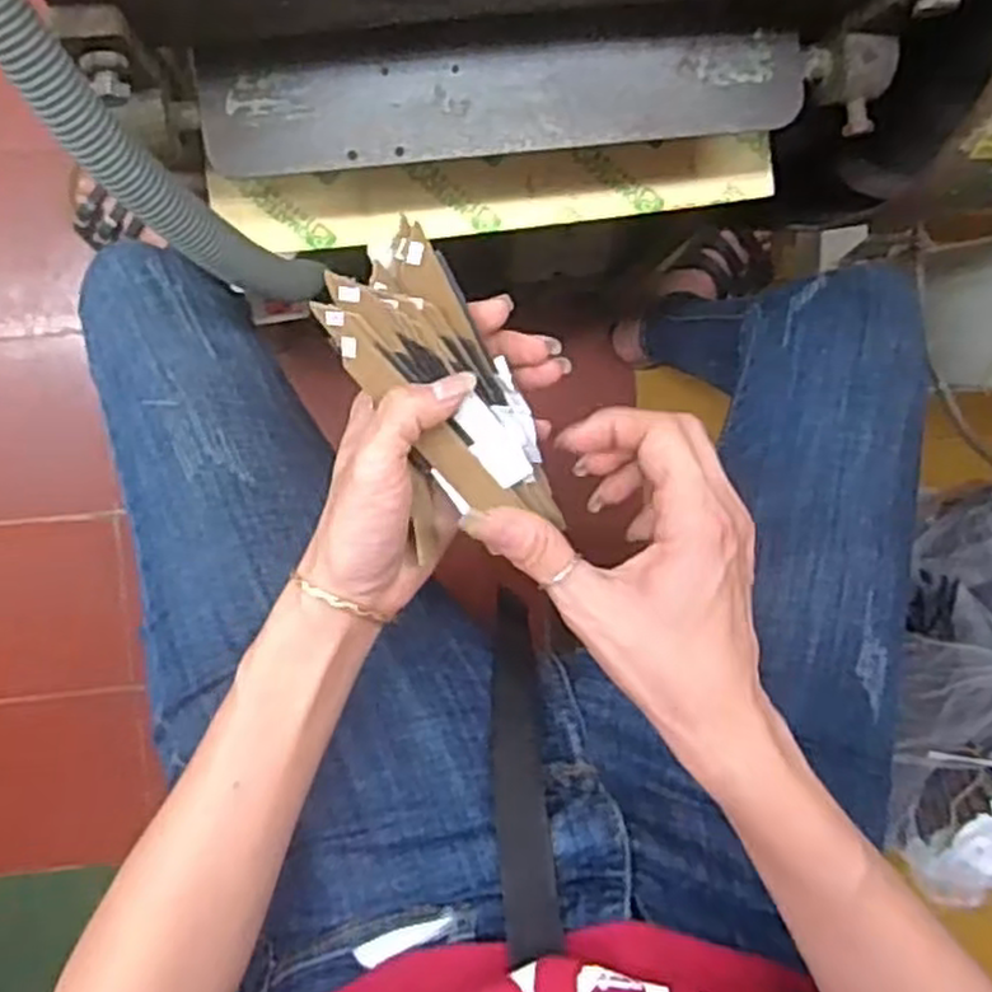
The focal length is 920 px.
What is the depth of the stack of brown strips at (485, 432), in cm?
37.7
